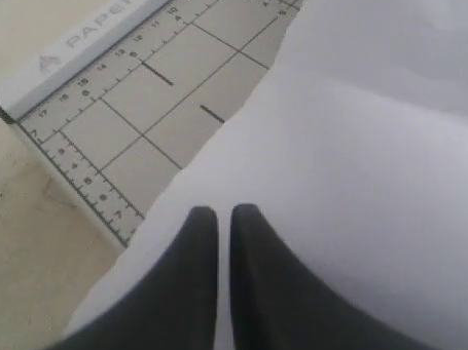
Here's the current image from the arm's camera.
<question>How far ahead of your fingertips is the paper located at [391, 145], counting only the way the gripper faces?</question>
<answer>1.6in</answer>
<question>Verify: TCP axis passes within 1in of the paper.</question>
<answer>Nope</answer>
